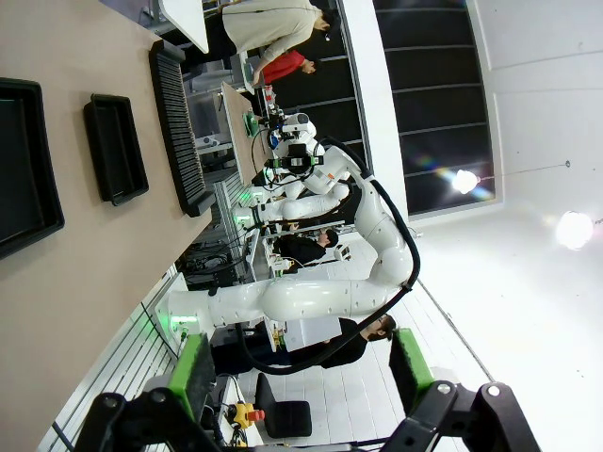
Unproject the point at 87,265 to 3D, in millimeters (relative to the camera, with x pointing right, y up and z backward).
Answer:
(-315, -51, -428)

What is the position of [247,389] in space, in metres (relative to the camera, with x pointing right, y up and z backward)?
(-0.499, -1.442, -2.836)

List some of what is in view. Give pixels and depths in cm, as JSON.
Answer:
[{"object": "trays", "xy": [115, 147], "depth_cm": 55.1}]

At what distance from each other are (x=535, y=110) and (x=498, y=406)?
5.206 m

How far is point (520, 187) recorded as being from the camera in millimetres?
4611

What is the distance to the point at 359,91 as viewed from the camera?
4.869 meters

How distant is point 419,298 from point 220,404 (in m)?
3.319

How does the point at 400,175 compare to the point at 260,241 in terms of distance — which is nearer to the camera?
the point at 260,241

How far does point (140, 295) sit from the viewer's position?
57.0 centimetres

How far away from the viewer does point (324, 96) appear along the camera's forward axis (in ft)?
16.262

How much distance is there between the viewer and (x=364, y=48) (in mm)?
4620

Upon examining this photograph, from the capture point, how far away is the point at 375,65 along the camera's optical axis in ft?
15.461

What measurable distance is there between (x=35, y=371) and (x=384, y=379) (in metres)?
3.071

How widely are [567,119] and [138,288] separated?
186.90 inches

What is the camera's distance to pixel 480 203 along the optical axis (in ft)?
17.940

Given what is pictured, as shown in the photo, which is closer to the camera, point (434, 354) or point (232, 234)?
point (232, 234)

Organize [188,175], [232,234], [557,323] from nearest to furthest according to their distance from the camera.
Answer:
[188,175], [232,234], [557,323]

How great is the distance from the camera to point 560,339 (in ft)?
8.104
